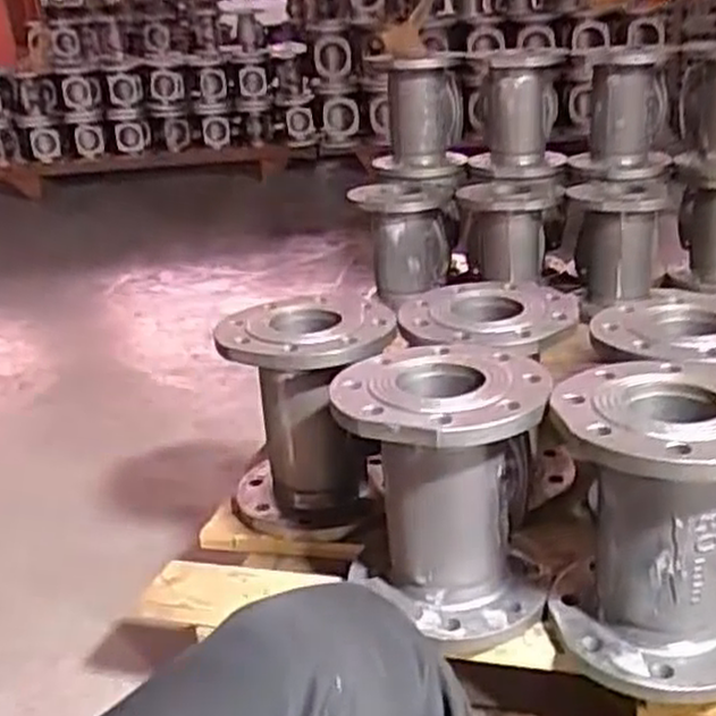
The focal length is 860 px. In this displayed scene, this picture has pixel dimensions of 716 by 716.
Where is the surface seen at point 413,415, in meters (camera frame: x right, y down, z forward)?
(0.045, 0.047, 0.689)

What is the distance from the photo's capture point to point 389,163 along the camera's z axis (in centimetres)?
156.4

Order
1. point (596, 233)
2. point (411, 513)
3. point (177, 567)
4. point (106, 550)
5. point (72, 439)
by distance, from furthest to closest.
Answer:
point (72, 439), point (596, 233), point (106, 550), point (177, 567), point (411, 513)

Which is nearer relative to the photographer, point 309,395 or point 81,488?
point 309,395

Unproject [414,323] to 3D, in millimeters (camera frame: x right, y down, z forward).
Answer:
(61, -36, 916)

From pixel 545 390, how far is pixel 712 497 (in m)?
0.16

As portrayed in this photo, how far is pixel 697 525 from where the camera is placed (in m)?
0.65

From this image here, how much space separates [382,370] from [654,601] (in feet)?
1.00

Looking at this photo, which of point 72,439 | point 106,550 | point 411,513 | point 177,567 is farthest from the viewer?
point 72,439

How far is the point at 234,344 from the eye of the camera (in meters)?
0.89

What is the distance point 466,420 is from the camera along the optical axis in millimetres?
689

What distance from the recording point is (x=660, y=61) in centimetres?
142.1

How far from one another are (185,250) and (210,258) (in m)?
0.17

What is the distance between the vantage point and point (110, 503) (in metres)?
1.41

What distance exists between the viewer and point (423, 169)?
1.66 m

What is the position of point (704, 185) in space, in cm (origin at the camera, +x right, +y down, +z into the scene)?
(60.6, -30.2, 147.3)

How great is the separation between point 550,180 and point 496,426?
968 mm

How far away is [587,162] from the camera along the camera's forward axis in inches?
60.64

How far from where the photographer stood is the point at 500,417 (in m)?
0.68

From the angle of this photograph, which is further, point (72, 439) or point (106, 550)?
point (72, 439)

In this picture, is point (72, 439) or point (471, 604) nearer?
point (471, 604)

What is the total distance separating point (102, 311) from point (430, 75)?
1.08 metres

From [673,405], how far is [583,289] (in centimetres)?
95.7
